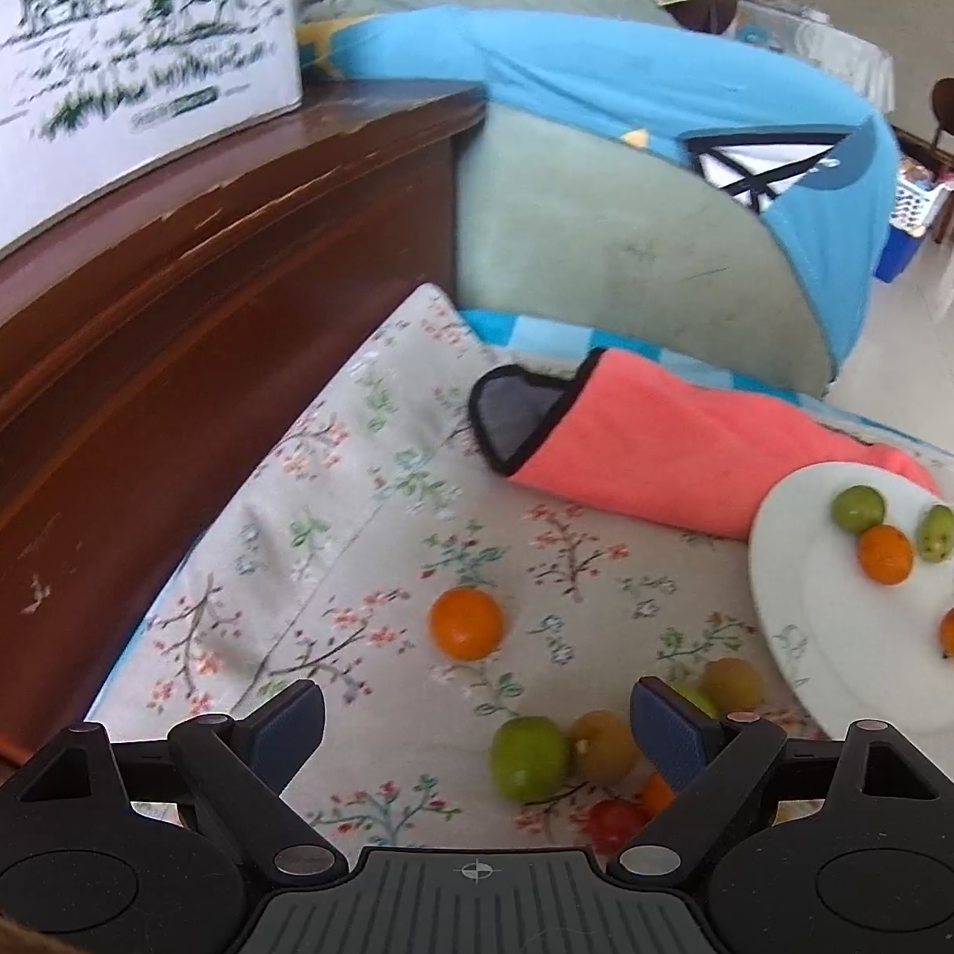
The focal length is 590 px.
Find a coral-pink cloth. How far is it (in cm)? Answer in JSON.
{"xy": [646, 443], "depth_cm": 30.2}
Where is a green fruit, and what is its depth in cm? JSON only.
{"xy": [528, 758], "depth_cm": 20.4}
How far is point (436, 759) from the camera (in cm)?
22.5
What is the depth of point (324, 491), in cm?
29.3
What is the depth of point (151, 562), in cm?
23.4
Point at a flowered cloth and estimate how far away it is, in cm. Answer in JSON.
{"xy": [375, 508], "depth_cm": 31.2}
